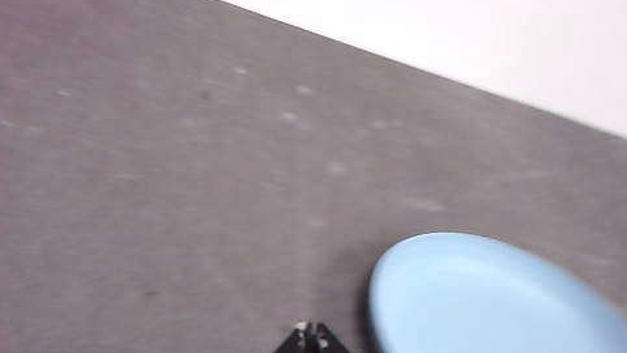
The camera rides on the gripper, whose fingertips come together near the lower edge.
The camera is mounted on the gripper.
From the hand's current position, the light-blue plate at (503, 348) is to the right.
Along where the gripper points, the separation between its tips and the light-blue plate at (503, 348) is 20.4 centimetres.
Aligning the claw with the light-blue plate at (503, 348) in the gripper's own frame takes 11.9 centimetres to the right and 12.9 centimetres down.
